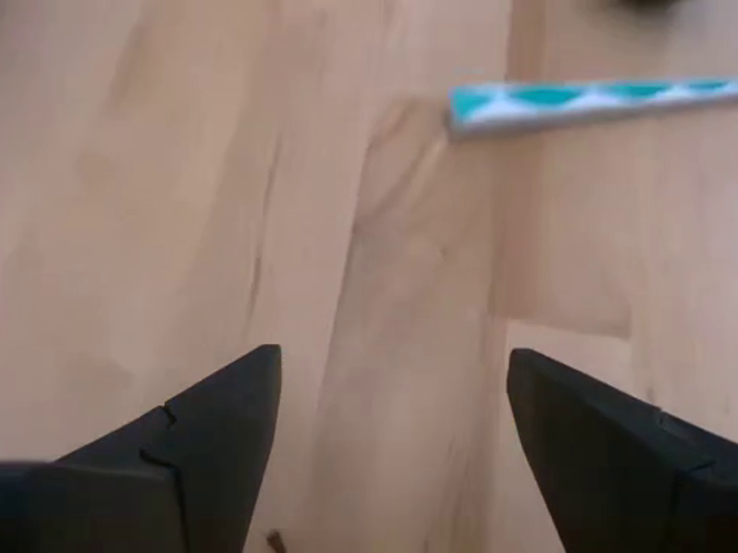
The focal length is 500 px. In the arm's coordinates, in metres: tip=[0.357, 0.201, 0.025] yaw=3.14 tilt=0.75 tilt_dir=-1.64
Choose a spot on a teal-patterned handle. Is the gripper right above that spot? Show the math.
Teal-patterned handle: pixel (592, 100)
Where the gripper would land: (387, 393)
Gap right in the image ~ 0.075 m
Gap up in the image ~ 0.101 m
Image right, in the arm's axes = (cos(yaw), sin(yaw)) = (cos(3.14), sin(3.14)) = (-1.000, 0.002)
Image up, in the arm's axes = (-sin(yaw), cos(yaw)) = (-0.002, -1.000)
Move = gap right * image right + gap up * image up = 0.075 * (-1.000, 0.002) + 0.101 * (-0.002, -1.000) = (-0.075, -0.101) m
Target = tip + move = (0.357, 0.201) + (-0.075, -0.101) = (0.282, 0.100) m
Distance to move = sqrt((-0.075)**2 + (-0.101)**2) = 0.126 m
Lined up (within 0.02 m)? 0.126 >= 0.02, so no
